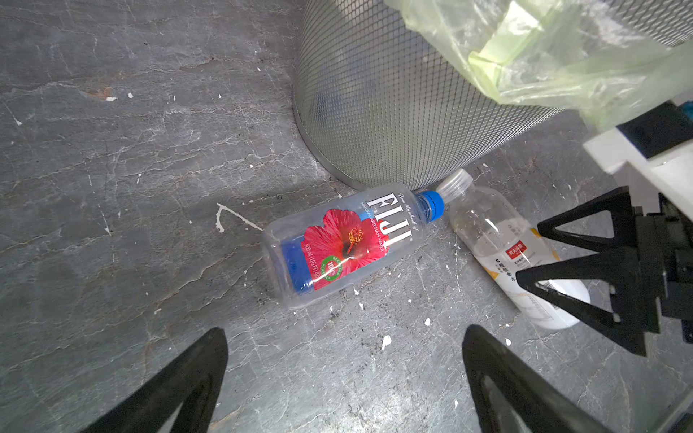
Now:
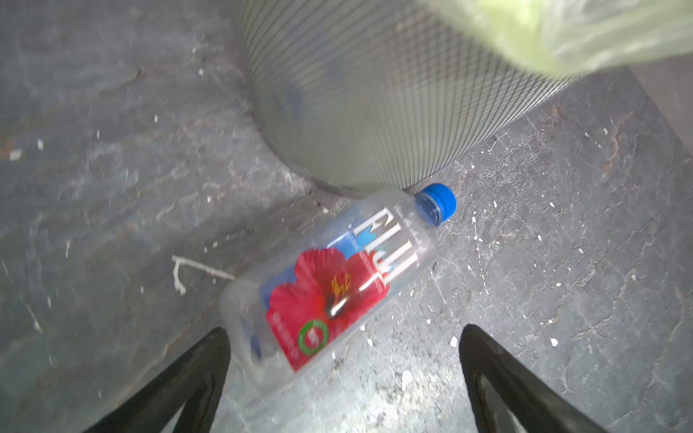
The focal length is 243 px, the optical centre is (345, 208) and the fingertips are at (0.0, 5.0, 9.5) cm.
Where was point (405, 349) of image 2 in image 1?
[388, 318]
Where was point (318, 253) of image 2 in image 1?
[341, 211]
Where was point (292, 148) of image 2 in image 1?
[323, 140]
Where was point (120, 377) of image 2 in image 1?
[164, 285]
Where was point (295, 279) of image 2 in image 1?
[323, 225]
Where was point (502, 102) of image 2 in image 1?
[483, 129]
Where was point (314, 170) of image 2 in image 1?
[336, 162]
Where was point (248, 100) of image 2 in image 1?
[292, 98]
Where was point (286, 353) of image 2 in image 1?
[311, 273]
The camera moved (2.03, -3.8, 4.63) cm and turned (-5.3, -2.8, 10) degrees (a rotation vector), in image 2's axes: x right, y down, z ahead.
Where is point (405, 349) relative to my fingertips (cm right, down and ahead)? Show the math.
Same point in image 1: (388, 318)
Lens distortion: small
Corrected for the turn = (388, 318) rotated by (5.3, 2.8, -10) degrees = (415, 283)
Disparity in y = 283 - 349 = -66 px
Pixels from centre = 283 - 208 = 75 px
Depth = (focal length * move down - pixels from centre * move ahead) / disparity = (243 * (-3.8) - 75 * 4.63) / (-66) = (-923.4 - 347.25) / (-66) = -1270.65 / (-66) = 19.3 cm
Right of the camera ~ 4.7 cm
Down from the camera ~ 10.6 cm
Offset = (right, down, depth) - fingertips = (4.7, 10.6, 19.3) - (0.0, 5.0, 9.5) = (4.7, 5.6, 9.8) cm
Would the fingertips close on that exact spot? no
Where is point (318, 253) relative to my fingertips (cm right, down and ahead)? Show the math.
Same point in image 1: (341, 211)
Lens distortion: small
Corrected for the turn = (341, 211) rotated by (5.3, 2.8, -10) degrees = (351, 188)
Disparity in y = 188 - 253 = -65 px
Pixels from centre = 188 - 208 = -20 px
Depth = (focal length * move down - pixels from centre * move ahead) / disparity = (243 * (-3.8) - (-20) * 4.63) / (-65) = (-923.4 - (-92.6)) / (-65) = -830.8 / (-65) = 12.8 cm
Right of the camera ~ -1.4 cm
Down from the camera ~ 2.2 cm
Offset = (right, down, depth) - fingertips = (-1.4, 2.2, 12.8) - (0.0, 5.0, 9.5) = (-1.4, -2.8, 3.3) cm
Would the fingertips close on that exact spot? no
